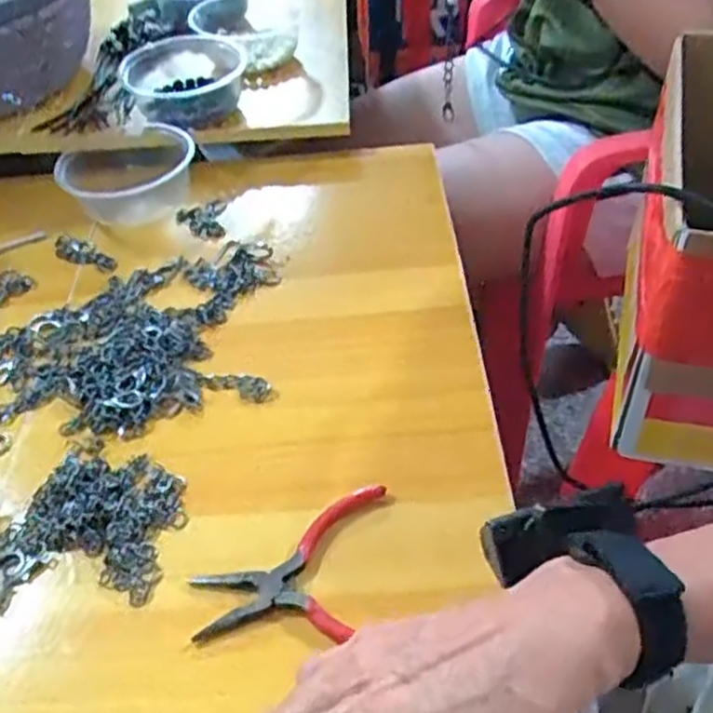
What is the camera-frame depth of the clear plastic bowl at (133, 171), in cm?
63.0
